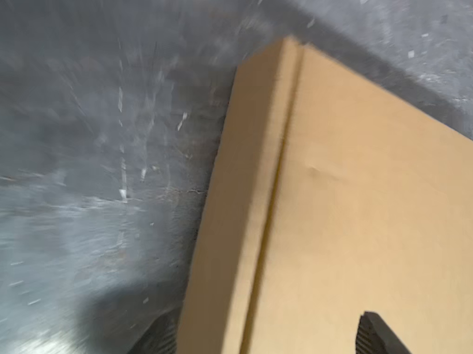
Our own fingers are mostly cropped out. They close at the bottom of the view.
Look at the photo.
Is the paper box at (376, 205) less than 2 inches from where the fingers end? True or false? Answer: False.
